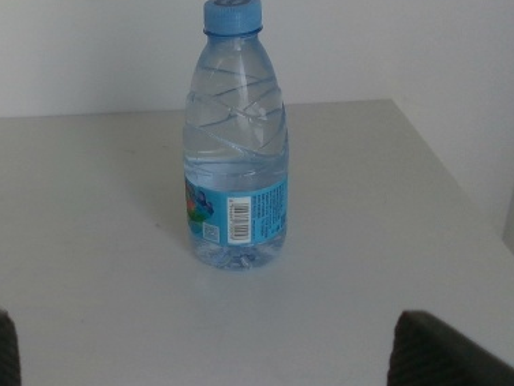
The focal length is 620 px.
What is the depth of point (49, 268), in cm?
41.8
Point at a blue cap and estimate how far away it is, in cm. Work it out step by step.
Position in the image: (233, 18)
Edge pixels: (203, 16), (261, 16)
Span in the image = 261 - 203 = 58 px
Real span ≈ 3.0 cm
Distance = focal length * real span / span in the image = 620 * 3.0 / 58 = 32.1 cm
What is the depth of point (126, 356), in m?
0.341
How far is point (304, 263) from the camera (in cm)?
40.2
